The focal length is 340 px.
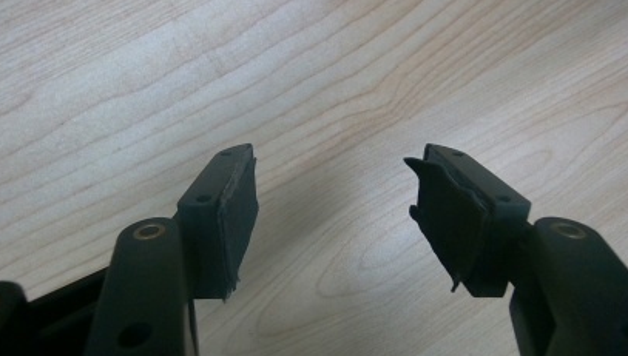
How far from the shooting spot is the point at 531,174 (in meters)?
0.154

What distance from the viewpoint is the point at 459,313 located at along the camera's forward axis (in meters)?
0.147

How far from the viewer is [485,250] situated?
77 millimetres

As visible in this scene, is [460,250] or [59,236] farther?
[59,236]

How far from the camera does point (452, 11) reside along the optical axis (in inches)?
6.05

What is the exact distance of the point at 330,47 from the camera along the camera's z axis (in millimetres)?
147

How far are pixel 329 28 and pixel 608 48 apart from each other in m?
0.137

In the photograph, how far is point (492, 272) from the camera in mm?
79

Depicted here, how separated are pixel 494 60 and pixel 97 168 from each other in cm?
18.0

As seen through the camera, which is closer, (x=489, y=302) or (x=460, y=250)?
(x=460, y=250)

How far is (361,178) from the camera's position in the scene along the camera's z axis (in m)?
0.145

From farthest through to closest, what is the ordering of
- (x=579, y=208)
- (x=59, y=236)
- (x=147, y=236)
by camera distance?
1. (x=579, y=208)
2. (x=59, y=236)
3. (x=147, y=236)

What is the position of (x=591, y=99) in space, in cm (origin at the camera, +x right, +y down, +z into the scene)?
(13.3, -3.8, 15.9)

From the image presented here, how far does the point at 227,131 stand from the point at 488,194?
0.102 meters

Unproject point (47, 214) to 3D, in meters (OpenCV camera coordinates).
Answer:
(-0.106, 0.015, 0.132)

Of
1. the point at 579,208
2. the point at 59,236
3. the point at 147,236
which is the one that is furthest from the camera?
the point at 579,208

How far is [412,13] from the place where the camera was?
152mm

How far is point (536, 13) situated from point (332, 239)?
0.475 feet

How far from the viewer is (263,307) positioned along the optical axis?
138mm

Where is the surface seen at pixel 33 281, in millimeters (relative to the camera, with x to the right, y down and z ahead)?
(-110, 40, 130)

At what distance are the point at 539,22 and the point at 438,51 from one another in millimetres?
53

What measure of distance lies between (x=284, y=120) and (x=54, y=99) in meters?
0.093
